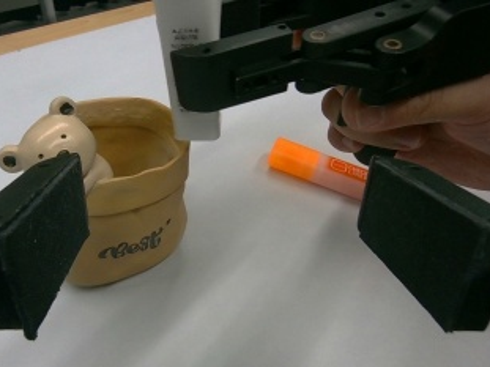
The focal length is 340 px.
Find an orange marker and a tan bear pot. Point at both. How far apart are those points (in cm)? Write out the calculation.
Orange marker: at (317, 167), depth ≈ 25.9 cm
Tan bear pot: at (128, 202), depth ≈ 15.2 cm
Offset across the image ≈ 12.3 cm
Depth offset = 25.9 − 15.2 = 10.7 cm
Total distance = √(offset across the image² + depth offset²) = √(12.3² + 10.7²) = 16.3 cm
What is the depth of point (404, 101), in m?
0.125
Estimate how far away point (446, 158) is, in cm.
17.3
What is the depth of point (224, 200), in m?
0.248
